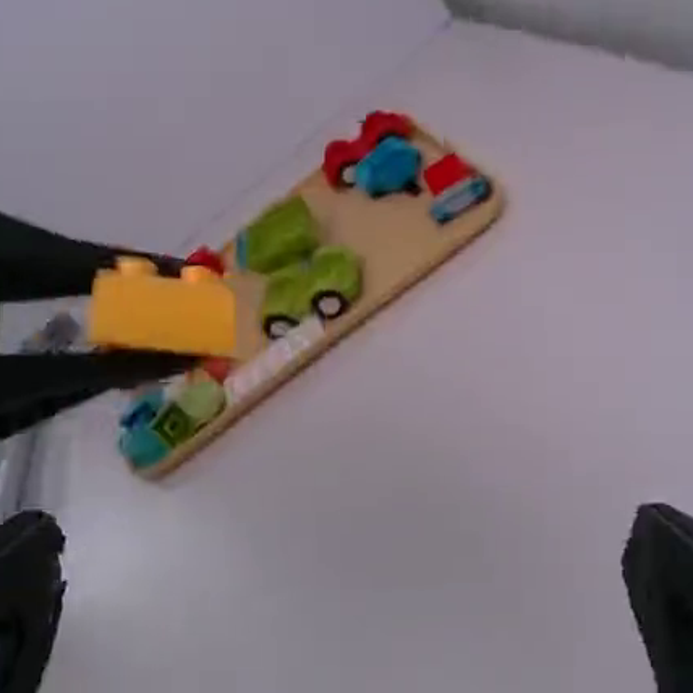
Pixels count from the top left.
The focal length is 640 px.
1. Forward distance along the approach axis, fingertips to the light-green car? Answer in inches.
15.2 inches
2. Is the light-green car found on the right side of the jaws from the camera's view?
No
